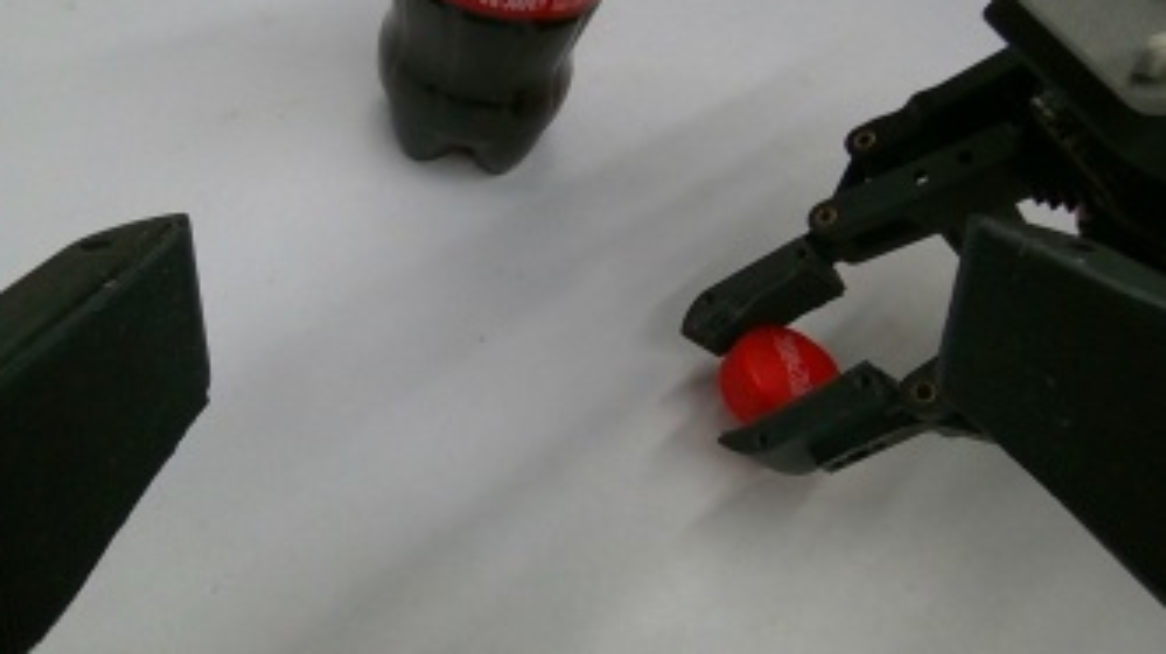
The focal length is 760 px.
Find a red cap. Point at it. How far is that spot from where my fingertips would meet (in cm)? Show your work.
Where the fingertips would meet: pixel (586, 285), depth ≈ 11.4 cm
Red cap: pixel (775, 365), depth ≈ 19.3 cm
Forward = object depth - fingertip depth = 19.3 - 11.4 = 7.9 cm
Right of the fingertips ≈ 5.5 cm
Down from the fingertips ≈ 2.6 cm
Straight-line distance = sqrt(forward^2 + right^2 + down^2) = sqrt(7.9^2 + 5.5^2 + 2.6^2) = 10.0 cm
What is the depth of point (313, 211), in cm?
22.6
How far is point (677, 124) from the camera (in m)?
0.29
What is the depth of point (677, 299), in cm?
23.6
